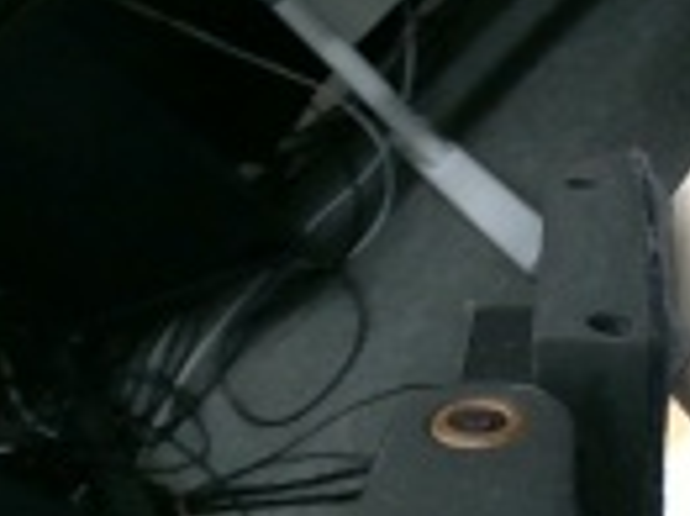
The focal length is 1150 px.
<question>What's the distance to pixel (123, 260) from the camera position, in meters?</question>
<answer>1.837 m</answer>
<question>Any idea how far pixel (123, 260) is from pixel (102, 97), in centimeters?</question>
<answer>31.9 cm</answer>
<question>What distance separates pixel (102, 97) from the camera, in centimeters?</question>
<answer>159.9 cm</answer>
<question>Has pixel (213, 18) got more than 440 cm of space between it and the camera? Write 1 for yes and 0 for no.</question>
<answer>0</answer>
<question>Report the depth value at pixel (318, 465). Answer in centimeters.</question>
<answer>155.5 cm</answer>
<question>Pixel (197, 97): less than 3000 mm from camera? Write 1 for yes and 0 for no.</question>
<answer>1</answer>
